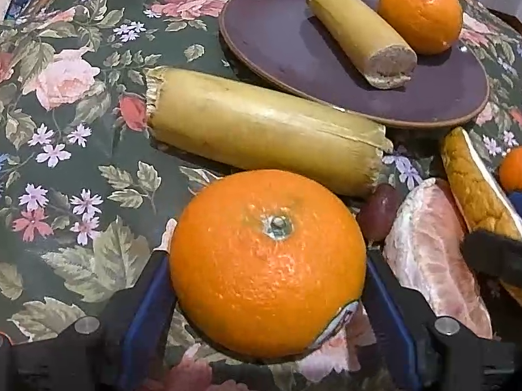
In this picture, the green floral cloth at pixel (20,192) is positioned, with respect to the dark purple plate at pixel (269,26), to the left.
direction to move the green floral cloth at pixel (20,192) to reach the orange at pixel (266,248), left or right: right
For the orange at pixel (266,248) versus the dark purple plate at pixel (269,26) in the camera frame, the vertical direction is down.
The vertical direction in the picture that takes the green floral cloth at pixel (20,192) to the dark purple plate at pixel (269,26) is up.
the dark purple plate at pixel (269,26) is the destination; in depth from the camera, the green floral cloth at pixel (20,192) goes farther
Pushing the orange at pixel (266,248) to the dark purple plate at pixel (269,26) moves it, in depth from the camera, farther
